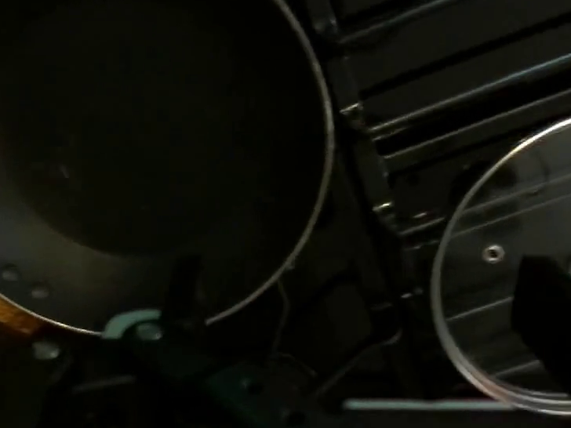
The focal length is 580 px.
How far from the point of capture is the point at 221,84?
299 mm

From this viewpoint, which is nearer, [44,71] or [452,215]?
[44,71]

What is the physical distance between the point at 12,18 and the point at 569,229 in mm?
330

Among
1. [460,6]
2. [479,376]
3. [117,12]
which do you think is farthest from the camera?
[479,376]

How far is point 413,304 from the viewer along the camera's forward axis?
0.379 metres

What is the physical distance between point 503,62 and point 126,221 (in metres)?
0.234

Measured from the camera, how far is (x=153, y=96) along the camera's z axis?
0.298 meters

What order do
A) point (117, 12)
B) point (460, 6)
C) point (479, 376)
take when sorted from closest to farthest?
point (117, 12), point (460, 6), point (479, 376)

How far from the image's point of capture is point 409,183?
0.364 metres

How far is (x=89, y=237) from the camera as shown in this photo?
318 mm

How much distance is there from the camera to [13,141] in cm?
29.5

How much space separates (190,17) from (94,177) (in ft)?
0.326

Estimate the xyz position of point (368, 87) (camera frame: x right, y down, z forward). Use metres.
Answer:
(0.048, -0.074, 0.339)

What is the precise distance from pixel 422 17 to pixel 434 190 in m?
0.110

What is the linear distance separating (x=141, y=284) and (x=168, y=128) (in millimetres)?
88

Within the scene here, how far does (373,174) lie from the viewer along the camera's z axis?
35.3 cm

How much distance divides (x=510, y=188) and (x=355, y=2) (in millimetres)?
138

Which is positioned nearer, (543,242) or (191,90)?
(191,90)

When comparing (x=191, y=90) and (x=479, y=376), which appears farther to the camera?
(x=479, y=376)

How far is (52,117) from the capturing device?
0.295 meters

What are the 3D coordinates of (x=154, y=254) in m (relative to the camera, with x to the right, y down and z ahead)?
(-0.075, 0.023, 0.323)

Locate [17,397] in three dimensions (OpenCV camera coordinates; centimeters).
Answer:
(-4.4, 3.0, 9.2)

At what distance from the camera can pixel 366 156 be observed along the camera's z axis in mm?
348
